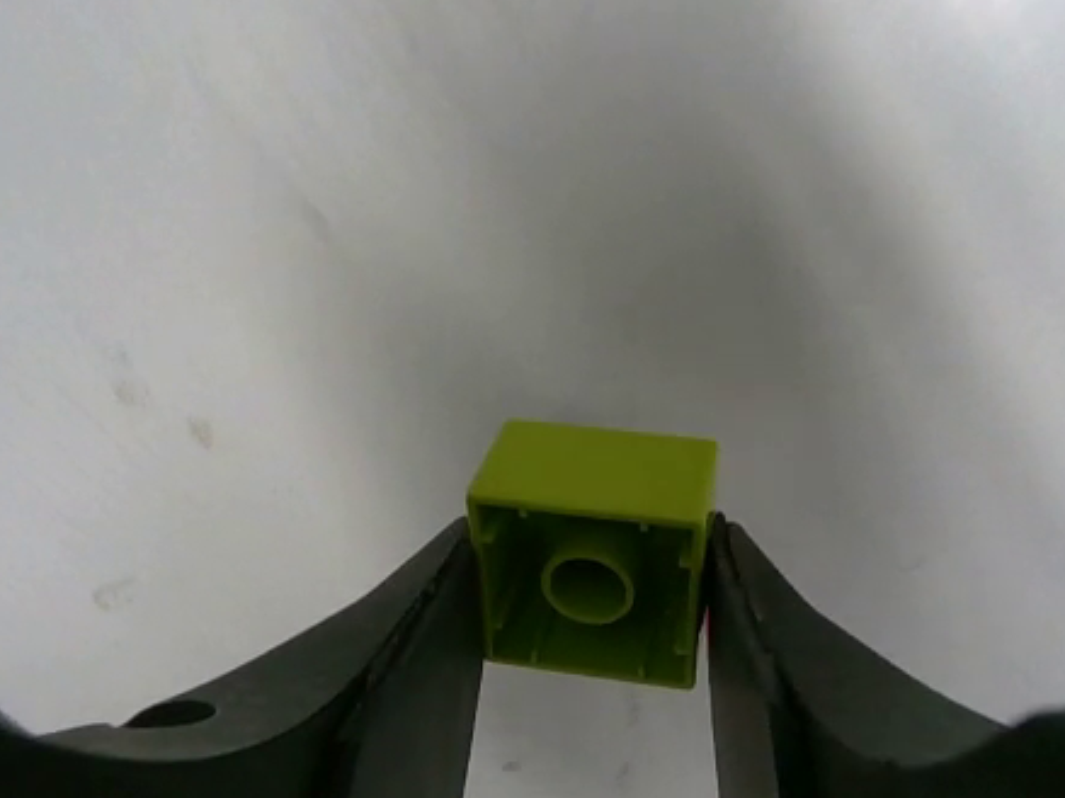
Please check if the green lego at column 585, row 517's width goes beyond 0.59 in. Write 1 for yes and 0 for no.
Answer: 1
